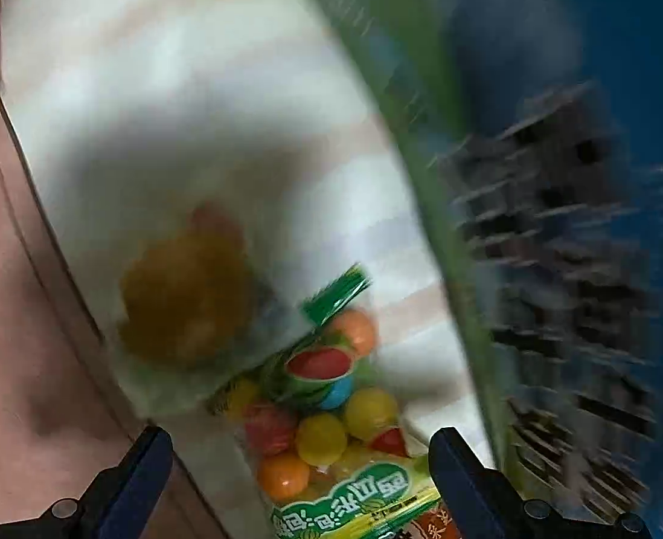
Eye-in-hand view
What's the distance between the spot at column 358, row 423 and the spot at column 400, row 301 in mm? From the spot at column 358, row 423 to the spot at column 400, row 301 it is 40 mm.
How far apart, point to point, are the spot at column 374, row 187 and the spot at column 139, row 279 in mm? As the crow flies, the spot at column 374, row 187 to the spot at column 139, row 279 is 74 mm.
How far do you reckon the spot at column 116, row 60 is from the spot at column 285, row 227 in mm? The 3D distance between the spot at column 116, row 60 and the spot at column 285, row 227 comes to 78 mm.
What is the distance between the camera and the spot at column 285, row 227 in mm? The z-distance from the camera to the spot at column 285, row 227 is 106 mm.
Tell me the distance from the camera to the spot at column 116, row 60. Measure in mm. The camera depth at the spot at column 116, row 60 is 90 mm.
